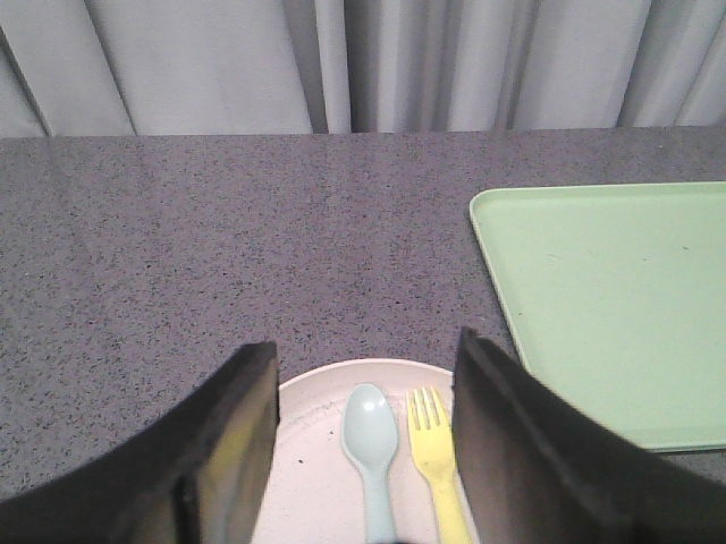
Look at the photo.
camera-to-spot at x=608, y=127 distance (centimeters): 64.9
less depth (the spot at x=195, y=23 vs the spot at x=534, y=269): spot at x=534, y=269
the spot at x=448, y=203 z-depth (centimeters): 52.5
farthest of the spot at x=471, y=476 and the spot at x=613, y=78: spot at x=613, y=78
